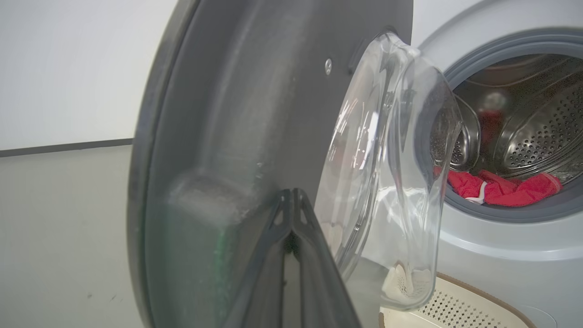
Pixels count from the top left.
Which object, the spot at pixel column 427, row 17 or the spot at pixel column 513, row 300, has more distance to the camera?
the spot at pixel column 513, row 300

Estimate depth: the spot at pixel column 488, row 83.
612 millimeters

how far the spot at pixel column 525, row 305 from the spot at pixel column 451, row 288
144 millimeters

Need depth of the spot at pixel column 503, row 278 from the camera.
434 millimeters

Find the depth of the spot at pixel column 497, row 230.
429 millimeters

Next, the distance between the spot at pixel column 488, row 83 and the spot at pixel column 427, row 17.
436 millimeters

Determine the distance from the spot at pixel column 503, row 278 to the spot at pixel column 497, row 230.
109 millimeters

